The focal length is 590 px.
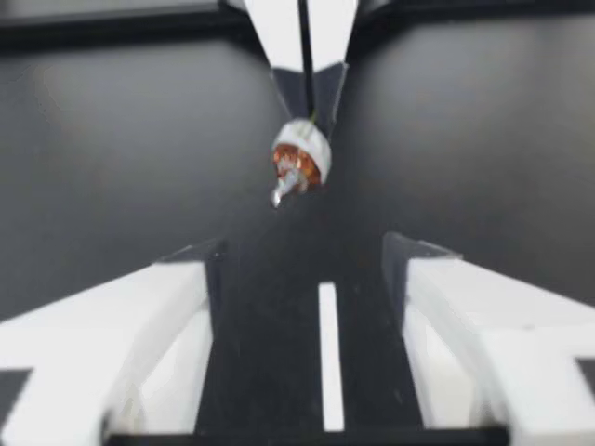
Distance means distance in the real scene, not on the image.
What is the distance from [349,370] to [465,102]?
26.2 centimetres

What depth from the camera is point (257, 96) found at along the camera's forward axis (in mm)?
515

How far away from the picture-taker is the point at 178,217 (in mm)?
418

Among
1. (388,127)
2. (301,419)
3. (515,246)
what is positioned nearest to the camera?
(301,419)

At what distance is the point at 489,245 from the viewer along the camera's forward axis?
378 mm

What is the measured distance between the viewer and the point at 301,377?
0.323 meters

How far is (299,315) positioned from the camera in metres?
0.352

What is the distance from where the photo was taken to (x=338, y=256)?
1.252ft

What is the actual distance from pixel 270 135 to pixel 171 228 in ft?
0.382

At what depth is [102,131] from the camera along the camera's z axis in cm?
49.7

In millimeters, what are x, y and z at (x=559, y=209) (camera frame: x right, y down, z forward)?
(162, -7, 395)

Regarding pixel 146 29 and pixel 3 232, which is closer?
pixel 3 232

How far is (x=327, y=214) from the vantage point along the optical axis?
16.08 inches

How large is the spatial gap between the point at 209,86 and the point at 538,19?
0.320 m

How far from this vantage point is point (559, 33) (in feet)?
1.795

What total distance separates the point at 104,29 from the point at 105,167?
226 mm

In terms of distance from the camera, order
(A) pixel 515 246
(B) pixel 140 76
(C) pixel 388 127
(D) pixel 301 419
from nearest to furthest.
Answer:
(D) pixel 301 419 → (A) pixel 515 246 → (C) pixel 388 127 → (B) pixel 140 76

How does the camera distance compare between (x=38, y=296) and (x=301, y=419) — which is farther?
(x=38, y=296)

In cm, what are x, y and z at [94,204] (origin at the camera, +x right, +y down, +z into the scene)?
(-16.2, -1.1, 43.5)

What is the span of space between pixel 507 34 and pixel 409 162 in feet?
0.668

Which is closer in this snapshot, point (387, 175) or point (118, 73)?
point (387, 175)

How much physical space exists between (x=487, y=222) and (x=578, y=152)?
0.102 m

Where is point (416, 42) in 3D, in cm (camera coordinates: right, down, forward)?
(9.5, -16.7, 55.6)
